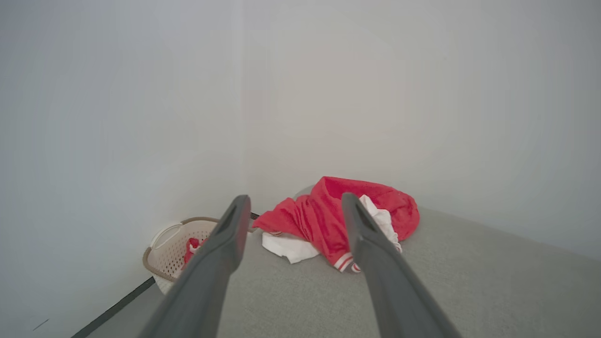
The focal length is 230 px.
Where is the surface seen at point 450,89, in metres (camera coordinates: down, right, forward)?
(-0.175, 0.359, 0.544)

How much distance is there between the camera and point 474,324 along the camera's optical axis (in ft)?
0.875

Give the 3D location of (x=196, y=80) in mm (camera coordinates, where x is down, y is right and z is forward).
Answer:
(-229, -292, 643)

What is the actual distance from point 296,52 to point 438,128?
43.9 cm

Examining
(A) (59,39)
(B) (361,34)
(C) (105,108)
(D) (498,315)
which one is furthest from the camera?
(B) (361,34)

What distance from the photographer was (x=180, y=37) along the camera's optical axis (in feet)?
1.865

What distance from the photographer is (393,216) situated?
425 mm

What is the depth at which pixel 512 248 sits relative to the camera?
0.371m

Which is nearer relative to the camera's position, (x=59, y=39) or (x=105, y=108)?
(x=59, y=39)

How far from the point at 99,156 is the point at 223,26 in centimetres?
48.1

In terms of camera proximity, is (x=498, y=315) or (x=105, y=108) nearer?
(x=498, y=315)

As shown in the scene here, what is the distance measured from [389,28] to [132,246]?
848 mm

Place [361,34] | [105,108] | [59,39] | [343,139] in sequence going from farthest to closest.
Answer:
[343,139] → [361,34] → [105,108] → [59,39]

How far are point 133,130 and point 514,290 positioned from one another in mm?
762

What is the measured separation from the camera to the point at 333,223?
35.5 cm

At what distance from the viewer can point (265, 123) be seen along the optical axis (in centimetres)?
79.5

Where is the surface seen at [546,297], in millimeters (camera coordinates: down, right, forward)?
(184, 333, 289)

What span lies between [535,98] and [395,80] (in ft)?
0.998

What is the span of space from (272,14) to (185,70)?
0.292m

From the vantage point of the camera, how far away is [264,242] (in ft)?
1.238

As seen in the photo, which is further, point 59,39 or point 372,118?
point 372,118

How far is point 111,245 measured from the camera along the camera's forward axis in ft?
1.770

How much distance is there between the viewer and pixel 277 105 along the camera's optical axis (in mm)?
753
